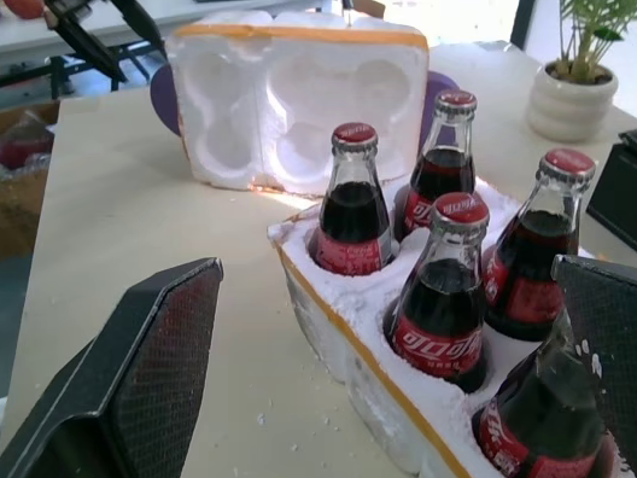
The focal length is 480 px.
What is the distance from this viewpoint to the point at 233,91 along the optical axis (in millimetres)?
475

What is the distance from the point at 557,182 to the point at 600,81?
0.486m

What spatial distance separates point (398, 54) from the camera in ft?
1.407

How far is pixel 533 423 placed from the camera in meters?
0.194

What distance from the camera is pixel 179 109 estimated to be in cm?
49.5

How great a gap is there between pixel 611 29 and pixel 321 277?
50.9 centimetres

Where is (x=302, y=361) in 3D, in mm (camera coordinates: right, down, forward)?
(-13, 97, 373)

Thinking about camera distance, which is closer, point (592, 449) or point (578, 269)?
point (578, 269)

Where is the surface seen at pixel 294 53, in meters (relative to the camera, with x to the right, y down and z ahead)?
(-0.022, -0.171, 0.440)

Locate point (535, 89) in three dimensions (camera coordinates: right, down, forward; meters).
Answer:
(0.291, -0.200, 0.637)

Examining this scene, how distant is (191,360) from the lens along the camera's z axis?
0.081 meters

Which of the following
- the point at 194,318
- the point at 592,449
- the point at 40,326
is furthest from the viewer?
the point at 40,326

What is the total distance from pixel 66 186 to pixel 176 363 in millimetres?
588

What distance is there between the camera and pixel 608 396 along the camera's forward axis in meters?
0.080

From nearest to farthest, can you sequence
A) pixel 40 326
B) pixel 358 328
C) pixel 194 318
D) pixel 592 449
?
pixel 194 318
pixel 592 449
pixel 358 328
pixel 40 326

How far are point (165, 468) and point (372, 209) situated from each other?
0.247m

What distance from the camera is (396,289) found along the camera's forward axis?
29.8cm

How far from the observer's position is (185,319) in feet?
0.262

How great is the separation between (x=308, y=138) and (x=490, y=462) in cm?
36.0

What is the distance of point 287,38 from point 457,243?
0.288 metres

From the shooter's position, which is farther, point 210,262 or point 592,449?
point 592,449

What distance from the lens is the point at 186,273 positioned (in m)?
0.087

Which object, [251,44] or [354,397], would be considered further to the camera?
[251,44]
